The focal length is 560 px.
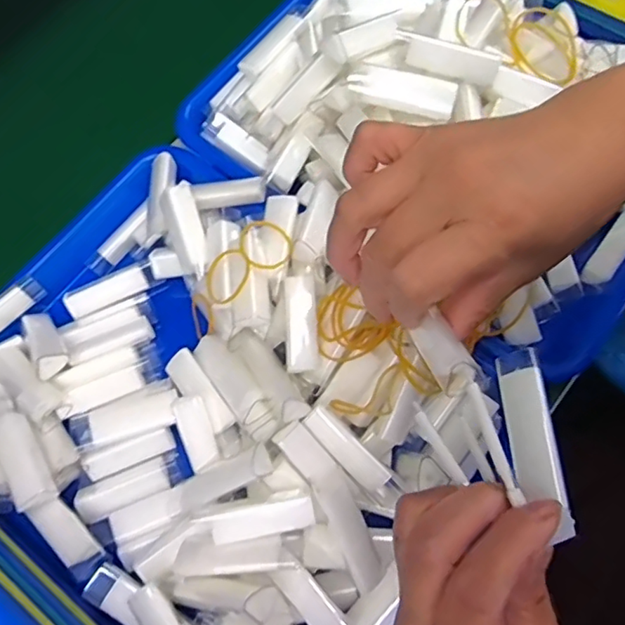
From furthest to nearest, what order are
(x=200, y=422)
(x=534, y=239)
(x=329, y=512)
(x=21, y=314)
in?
(x=21, y=314), (x=200, y=422), (x=329, y=512), (x=534, y=239)

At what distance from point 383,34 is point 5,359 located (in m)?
0.321

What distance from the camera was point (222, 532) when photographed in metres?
0.296

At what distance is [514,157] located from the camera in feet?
0.696

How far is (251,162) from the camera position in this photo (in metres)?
0.399

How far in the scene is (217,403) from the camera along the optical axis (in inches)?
13.29

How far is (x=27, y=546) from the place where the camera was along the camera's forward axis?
315 millimetres

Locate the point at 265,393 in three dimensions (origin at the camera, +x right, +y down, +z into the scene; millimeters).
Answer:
(-27, 47, 325)

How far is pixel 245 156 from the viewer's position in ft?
1.303

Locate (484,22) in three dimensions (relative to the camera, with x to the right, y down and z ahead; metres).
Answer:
(0.111, -0.188, 0.363)

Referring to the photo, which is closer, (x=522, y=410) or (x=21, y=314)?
(x=522, y=410)

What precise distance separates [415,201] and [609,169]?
0.075 m

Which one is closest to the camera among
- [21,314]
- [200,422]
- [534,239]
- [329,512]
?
[534,239]

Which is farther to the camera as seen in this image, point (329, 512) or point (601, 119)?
point (329, 512)

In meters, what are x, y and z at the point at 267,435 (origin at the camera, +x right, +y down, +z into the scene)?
(-0.026, 0.071, 0.323)

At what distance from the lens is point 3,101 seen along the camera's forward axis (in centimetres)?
75.3

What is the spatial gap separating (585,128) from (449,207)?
67mm

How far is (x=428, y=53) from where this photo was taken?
0.331 m

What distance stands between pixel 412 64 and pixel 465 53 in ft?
0.101

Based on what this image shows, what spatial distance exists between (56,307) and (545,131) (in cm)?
32.2

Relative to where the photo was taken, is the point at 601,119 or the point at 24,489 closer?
the point at 601,119

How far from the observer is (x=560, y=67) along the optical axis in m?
0.359

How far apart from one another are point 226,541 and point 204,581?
0.88 inches
